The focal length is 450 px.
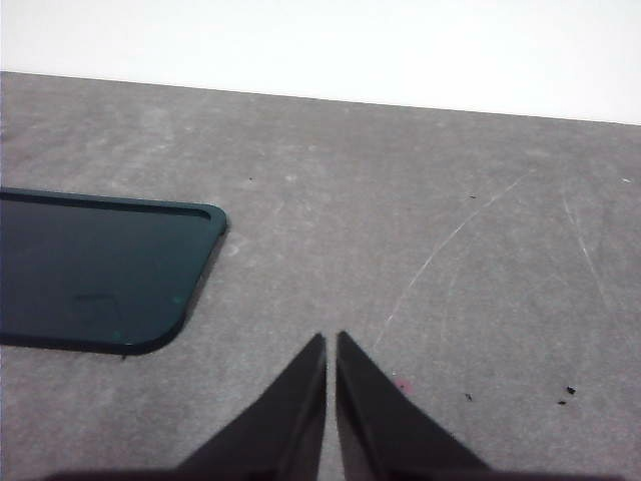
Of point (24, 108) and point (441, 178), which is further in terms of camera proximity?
point (24, 108)

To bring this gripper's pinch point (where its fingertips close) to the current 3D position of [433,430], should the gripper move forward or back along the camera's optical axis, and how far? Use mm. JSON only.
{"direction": "back", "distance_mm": 48}

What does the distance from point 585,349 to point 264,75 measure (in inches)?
21.81

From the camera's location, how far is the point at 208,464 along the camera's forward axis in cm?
6.8

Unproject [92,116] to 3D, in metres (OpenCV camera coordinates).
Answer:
(-0.290, -0.151, 0.558)

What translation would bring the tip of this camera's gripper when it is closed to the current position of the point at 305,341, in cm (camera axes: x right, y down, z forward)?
(-1.5, 3.3, 15.5)

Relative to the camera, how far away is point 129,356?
259 millimetres

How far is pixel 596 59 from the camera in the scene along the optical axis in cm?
63.7

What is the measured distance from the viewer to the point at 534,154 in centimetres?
56.0

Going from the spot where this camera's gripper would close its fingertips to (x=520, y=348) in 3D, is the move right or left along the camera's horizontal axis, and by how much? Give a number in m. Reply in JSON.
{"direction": "right", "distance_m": 0.120}

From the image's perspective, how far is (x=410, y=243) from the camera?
37.6cm

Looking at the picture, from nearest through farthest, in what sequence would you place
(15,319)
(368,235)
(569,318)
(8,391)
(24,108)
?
(8,391)
(15,319)
(569,318)
(368,235)
(24,108)

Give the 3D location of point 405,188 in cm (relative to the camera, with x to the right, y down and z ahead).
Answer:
(7.8, -5.1, 45.9)

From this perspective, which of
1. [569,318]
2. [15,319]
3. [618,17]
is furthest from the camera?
[618,17]

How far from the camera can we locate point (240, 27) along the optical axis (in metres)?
0.634

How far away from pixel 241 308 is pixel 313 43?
47.3 centimetres

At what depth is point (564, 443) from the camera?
9.13 inches

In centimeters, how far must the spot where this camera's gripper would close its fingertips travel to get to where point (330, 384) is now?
13.8

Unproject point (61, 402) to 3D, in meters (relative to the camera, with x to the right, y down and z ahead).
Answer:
(-0.136, 0.083, 0.231)

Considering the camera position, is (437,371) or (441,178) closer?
(437,371)

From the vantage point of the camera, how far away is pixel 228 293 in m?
0.309

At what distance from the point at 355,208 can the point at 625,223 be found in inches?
10.12

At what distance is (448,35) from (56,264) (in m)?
0.560

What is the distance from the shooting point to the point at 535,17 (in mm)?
612

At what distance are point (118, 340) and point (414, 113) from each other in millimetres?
532

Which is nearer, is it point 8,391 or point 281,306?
point 8,391

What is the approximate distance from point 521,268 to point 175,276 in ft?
0.860
